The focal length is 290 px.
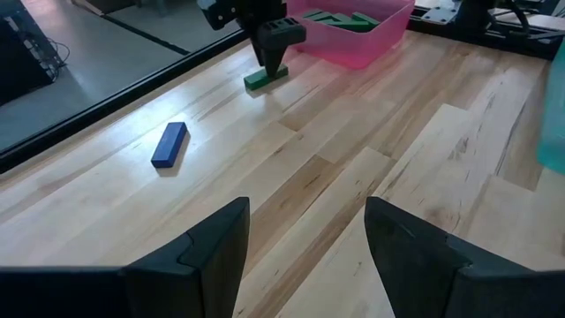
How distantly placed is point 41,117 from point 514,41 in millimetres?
2701

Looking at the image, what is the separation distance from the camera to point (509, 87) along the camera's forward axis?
430 millimetres

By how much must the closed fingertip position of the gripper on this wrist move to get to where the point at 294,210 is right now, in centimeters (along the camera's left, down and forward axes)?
(-0.1, 3.4, 20.3)

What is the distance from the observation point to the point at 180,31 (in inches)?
115.37

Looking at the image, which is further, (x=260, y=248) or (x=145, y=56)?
(x=145, y=56)

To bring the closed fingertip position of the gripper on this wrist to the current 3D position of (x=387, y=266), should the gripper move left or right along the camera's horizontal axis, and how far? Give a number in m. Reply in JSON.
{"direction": "right", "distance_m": 0.022}

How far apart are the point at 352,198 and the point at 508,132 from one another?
0.235 meters

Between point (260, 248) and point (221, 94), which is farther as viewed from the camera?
point (221, 94)

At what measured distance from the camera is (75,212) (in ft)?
1.097

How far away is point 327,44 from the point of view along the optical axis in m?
0.497

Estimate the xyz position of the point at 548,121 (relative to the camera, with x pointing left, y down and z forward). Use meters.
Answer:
(-0.323, -0.049, 0.346)

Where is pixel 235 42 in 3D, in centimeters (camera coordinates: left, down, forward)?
(10.5, -25.3, 60.6)

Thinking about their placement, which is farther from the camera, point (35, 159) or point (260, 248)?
point (35, 159)

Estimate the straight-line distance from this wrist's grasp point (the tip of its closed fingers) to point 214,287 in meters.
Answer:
0.051

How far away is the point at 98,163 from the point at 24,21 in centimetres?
283.7

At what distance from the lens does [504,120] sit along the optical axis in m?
0.383

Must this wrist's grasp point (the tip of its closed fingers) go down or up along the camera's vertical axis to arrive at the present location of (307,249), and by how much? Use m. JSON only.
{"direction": "down", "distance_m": 0.067}

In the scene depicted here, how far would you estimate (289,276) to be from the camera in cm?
26.4

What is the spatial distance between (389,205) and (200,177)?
295 mm

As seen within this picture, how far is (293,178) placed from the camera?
0.343m

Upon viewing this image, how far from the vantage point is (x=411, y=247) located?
0.075 m

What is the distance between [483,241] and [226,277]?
28.7cm

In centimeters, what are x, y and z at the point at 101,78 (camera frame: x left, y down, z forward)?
(155.0, -71.0, 240.8)

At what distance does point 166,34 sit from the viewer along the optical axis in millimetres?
2906

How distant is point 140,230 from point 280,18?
0.329 meters

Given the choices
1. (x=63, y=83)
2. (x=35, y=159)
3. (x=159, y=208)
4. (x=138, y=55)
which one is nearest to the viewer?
(x=159, y=208)

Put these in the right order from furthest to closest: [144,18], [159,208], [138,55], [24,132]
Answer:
[144,18], [138,55], [24,132], [159,208]
